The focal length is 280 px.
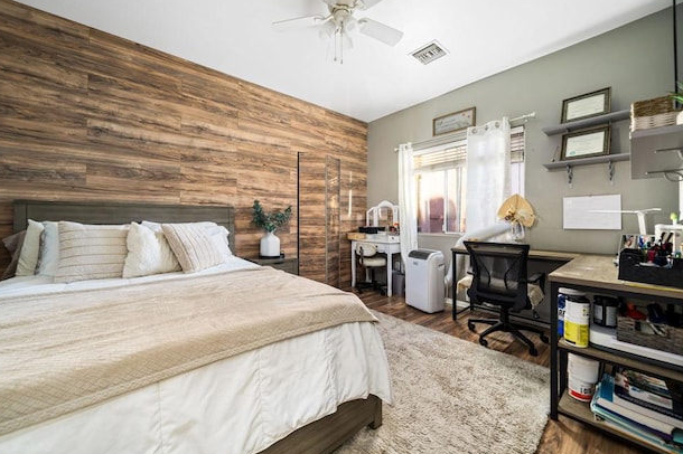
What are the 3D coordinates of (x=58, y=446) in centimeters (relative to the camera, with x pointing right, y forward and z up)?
(-69, 69, -54)

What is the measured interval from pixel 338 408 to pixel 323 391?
22 centimetres

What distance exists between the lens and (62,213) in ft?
7.38

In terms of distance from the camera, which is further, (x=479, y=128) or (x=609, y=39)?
(x=479, y=128)

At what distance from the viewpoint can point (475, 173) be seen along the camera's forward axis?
326 centimetres

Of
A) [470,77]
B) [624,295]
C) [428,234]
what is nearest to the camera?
[624,295]

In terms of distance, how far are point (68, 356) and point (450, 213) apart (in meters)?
3.77

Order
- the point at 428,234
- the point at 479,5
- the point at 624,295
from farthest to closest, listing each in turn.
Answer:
1. the point at 428,234
2. the point at 479,5
3. the point at 624,295

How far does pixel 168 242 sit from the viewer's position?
221cm

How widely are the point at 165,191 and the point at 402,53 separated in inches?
108

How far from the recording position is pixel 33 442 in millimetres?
669

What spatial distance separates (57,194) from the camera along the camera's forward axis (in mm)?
2285

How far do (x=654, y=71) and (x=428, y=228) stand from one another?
8.40ft

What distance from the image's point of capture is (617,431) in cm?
135

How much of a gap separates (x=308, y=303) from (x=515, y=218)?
2595 millimetres

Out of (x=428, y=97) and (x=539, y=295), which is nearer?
(x=539, y=295)

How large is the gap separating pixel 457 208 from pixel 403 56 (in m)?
1.96

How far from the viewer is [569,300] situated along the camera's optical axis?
1.52m

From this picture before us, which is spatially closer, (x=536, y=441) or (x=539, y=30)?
(x=536, y=441)

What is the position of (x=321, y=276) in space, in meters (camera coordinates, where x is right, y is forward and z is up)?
(-0.28, 4.02, -0.72)

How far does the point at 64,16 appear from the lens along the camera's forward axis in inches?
88.6

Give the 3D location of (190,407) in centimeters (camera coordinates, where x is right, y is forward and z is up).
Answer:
(-47, 88, -57)

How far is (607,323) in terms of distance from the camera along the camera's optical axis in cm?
149
